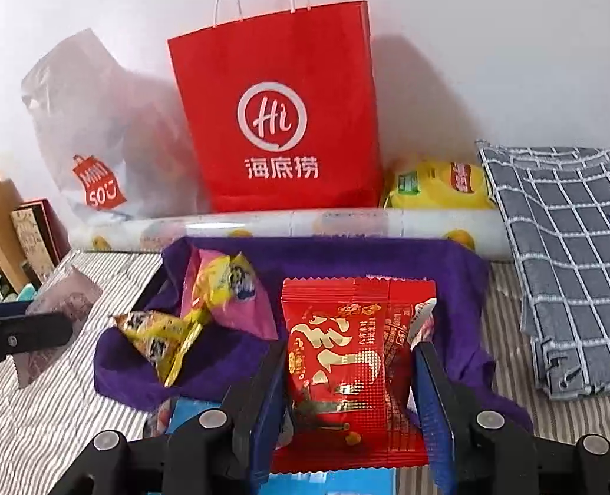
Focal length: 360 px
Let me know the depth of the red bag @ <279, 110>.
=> 38.4 centimetres
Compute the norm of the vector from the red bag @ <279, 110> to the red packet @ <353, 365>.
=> 34.3 centimetres
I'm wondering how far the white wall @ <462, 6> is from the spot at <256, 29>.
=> 26.0 centimetres
